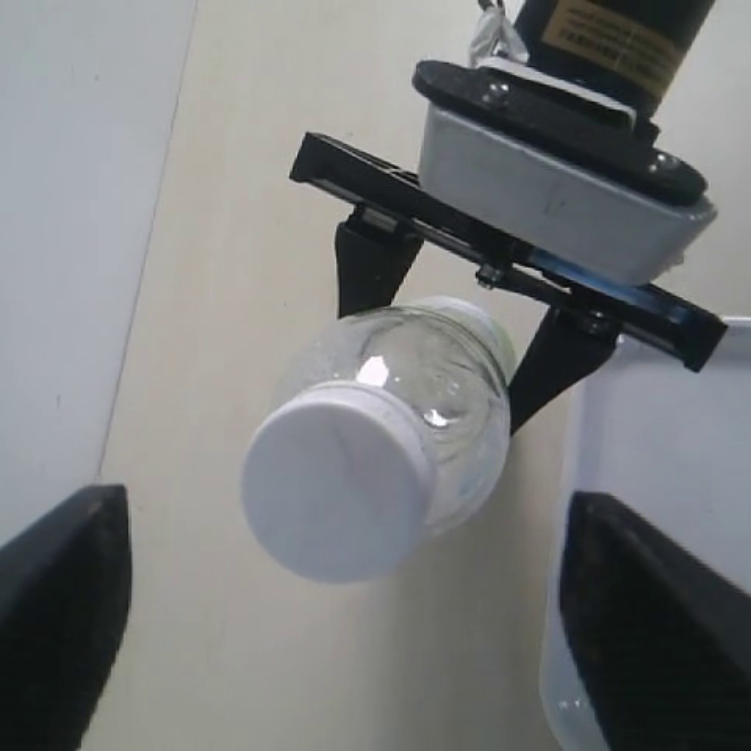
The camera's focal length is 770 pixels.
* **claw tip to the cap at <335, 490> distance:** 3 cm.
